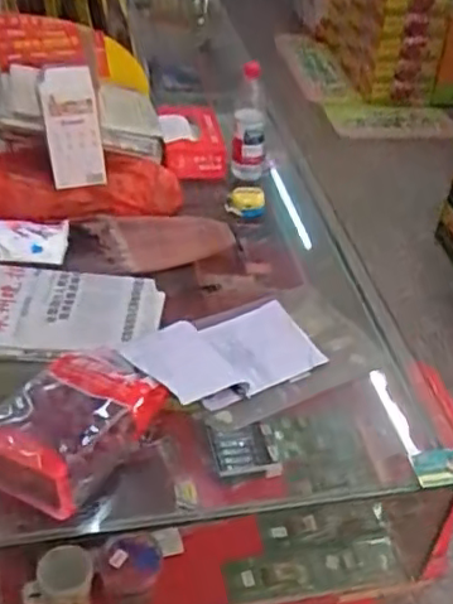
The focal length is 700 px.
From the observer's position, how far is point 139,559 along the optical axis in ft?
3.244

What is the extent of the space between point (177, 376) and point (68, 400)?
0.623 feet

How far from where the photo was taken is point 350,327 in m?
1.080

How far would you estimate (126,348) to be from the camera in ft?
3.337

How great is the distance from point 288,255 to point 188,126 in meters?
0.352

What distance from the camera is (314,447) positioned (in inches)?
49.01

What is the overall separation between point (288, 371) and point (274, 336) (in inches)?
2.27

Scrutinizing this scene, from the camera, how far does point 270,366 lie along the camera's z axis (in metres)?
1.054

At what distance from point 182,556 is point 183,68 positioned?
1.404m

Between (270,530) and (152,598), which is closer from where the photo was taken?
(152,598)

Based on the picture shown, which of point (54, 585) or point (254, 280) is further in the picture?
point (254, 280)

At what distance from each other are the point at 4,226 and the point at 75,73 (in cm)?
27.5

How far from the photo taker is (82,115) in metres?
1.203

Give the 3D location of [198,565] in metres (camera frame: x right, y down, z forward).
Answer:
(-0.042, 0.390, 1.022)

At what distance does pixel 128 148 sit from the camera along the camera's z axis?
137.4cm

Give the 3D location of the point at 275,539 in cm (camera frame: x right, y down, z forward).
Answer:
(7.7, 37.3, 108.0)

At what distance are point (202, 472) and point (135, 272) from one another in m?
0.354

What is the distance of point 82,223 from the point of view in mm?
1273

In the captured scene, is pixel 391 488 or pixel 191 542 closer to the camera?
pixel 391 488

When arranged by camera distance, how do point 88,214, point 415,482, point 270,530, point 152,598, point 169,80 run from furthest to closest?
1. point 169,80
2. point 88,214
3. point 270,530
4. point 152,598
5. point 415,482

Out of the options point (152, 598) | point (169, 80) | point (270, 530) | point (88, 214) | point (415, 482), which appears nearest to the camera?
point (415, 482)

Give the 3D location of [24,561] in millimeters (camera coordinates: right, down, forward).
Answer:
(-272, 350, 944)

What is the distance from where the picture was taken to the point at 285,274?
1.603 m
